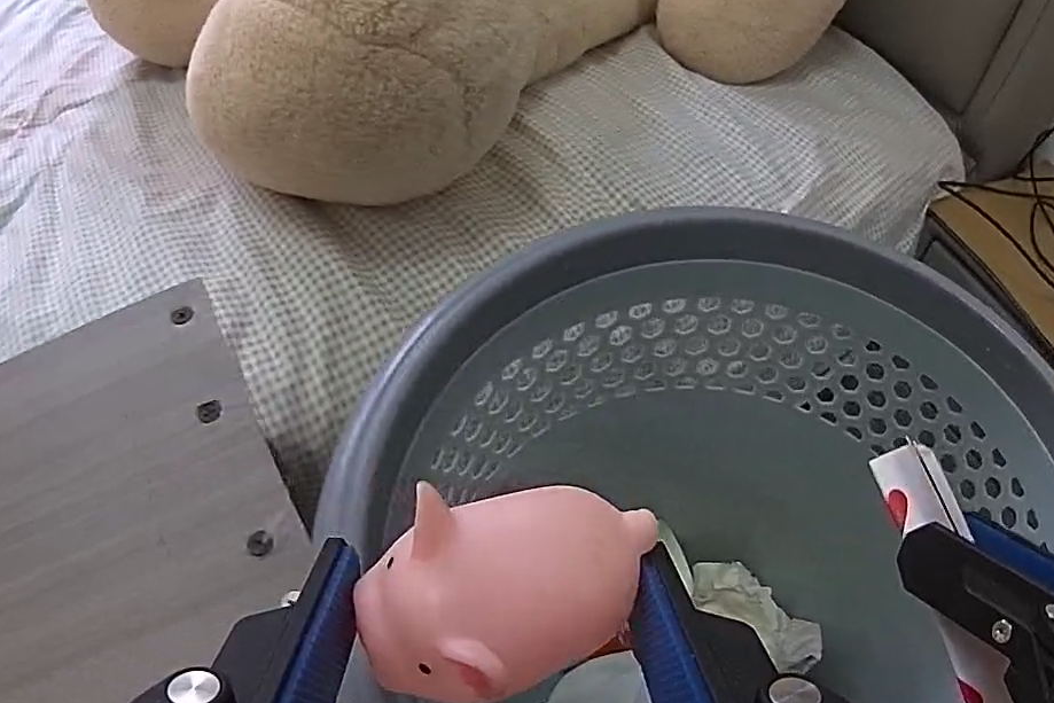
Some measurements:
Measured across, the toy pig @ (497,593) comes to 4.4 centimeters.
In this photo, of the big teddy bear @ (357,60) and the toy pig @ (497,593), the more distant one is the big teddy bear.
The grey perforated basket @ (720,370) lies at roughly 29.7 centimeters from the camera.
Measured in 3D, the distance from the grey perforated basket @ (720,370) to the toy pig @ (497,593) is 22.3 centimeters.
